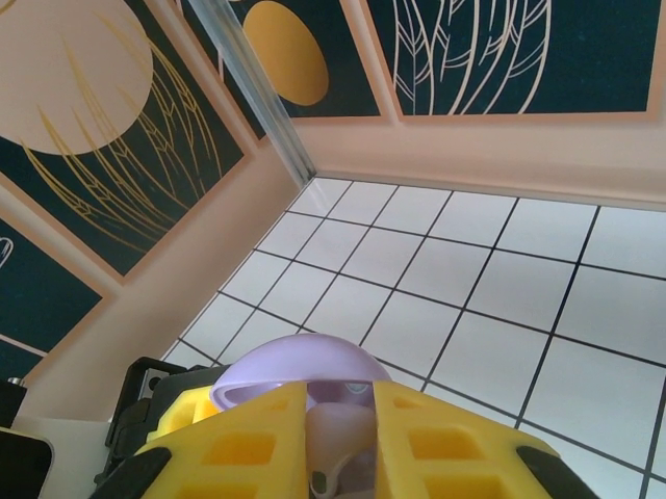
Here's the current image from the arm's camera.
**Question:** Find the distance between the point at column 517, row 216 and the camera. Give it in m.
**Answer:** approximately 0.560 m

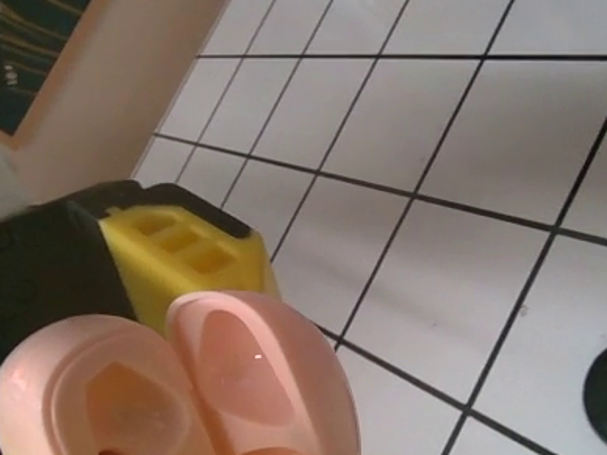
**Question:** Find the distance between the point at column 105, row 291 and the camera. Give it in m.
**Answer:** approximately 0.159 m

